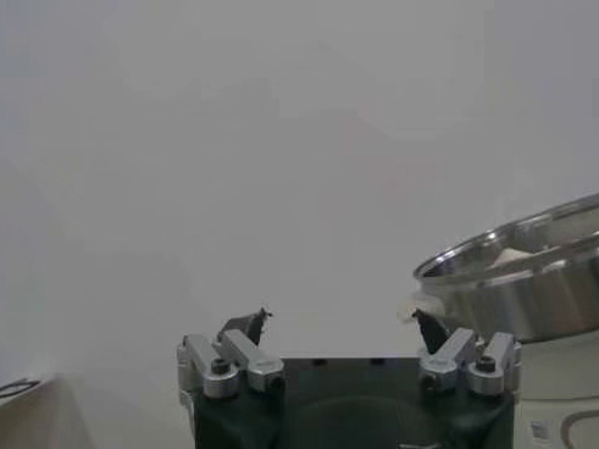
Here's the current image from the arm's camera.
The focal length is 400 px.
Question: Compute the depth of the steamer at column 587, row 262 in camera coordinates.
Answer: 297 mm

Question: What distance is there between pixel column 399, row 51 and the steamer at column 587, row 262?
Answer: 571 mm

Question: Can you tell how far pixel column 399, row 51 is from the camera?
Answer: 744 mm

